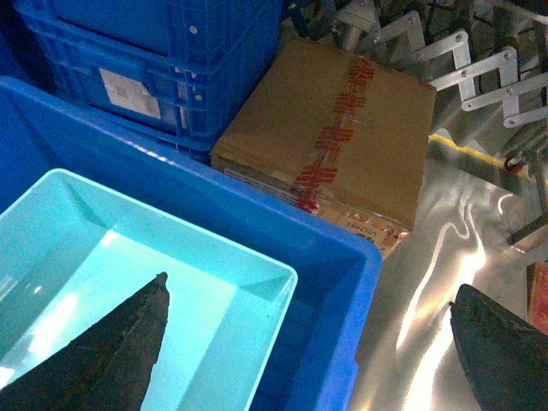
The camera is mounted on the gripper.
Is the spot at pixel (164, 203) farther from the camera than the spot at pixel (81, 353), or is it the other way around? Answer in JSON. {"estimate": "spot at pixel (164, 203)"}
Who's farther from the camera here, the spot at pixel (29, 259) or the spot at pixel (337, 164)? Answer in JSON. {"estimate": "spot at pixel (337, 164)"}
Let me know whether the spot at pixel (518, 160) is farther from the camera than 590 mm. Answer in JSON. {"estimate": true}
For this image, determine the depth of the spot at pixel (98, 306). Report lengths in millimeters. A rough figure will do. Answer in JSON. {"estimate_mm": 423}
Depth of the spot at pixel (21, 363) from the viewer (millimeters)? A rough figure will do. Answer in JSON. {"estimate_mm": 379}
